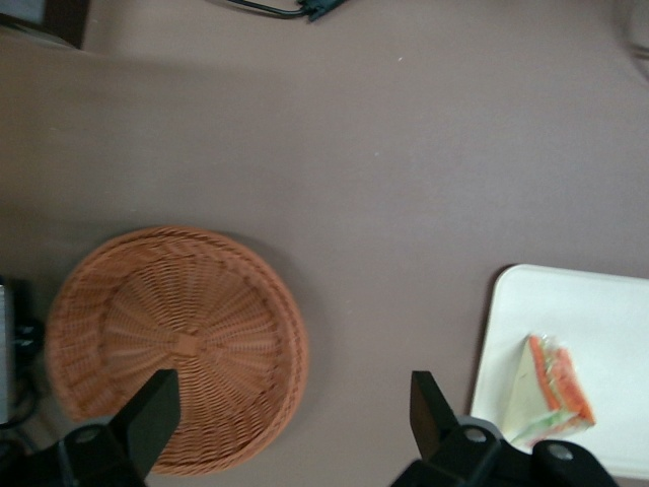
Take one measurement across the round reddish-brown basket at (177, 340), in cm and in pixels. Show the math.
Actual size ≈ 28.9 cm
Edge pixels: (69, 276), (291, 417)
Size in pixels = √((291 - 69)² + (417 - 276)²) = 263 px
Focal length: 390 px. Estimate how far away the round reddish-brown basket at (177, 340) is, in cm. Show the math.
Depth = focal length · actual size / size in pixels = 390 · 28.9 / 263 = 42.9 cm
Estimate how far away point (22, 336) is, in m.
0.459
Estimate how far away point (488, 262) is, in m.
0.491
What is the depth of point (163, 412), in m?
0.134
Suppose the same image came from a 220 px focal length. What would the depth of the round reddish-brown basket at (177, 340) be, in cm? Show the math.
Depth = focal length · actual size / size in pixels = 220 · 28.9 / 263 = 24.2 cm
